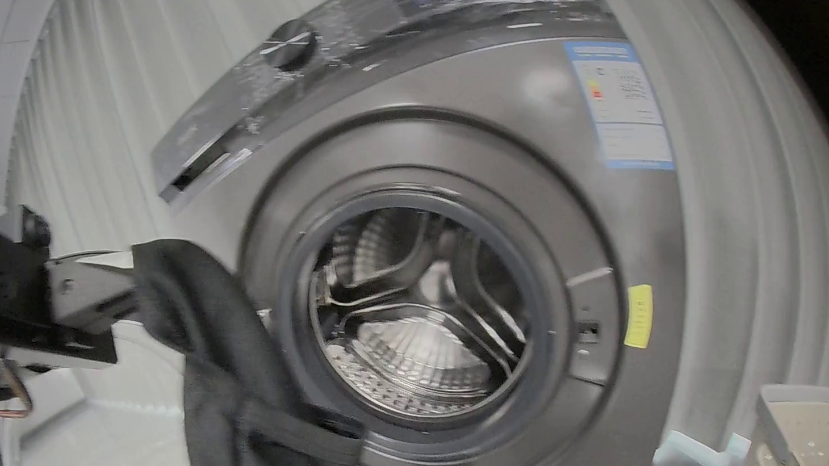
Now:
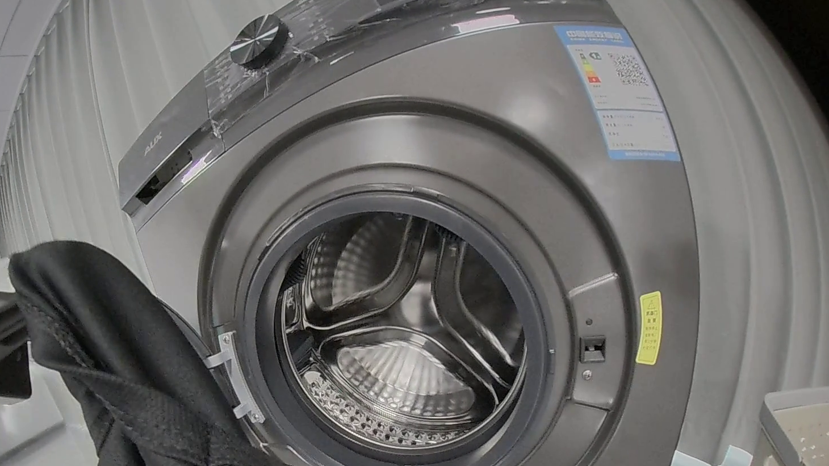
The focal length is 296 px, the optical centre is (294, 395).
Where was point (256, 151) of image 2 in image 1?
[290, 148]
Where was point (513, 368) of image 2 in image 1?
[523, 345]
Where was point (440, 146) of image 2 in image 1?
[456, 150]
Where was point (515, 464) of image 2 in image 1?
[519, 430]
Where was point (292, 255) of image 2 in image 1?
[323, 241]
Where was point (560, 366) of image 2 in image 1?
[560, 346]
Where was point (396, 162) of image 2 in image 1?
[417, 163]
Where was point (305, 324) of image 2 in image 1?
[329, 300]
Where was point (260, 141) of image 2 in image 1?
[294, 138]
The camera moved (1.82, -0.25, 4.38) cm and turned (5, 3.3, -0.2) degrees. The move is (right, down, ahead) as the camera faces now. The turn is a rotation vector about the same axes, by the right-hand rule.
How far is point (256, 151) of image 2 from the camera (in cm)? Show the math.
Same point in image 1: (290, 148)
Lens distortion: too large to triangulate
Depth by eye ≈ 23.5 cm
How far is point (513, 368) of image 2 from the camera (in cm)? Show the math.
Same point in image 1: (523, 345)
Lens distortion: too large to triangulate
Depth by eye ≈ 46.2 cm
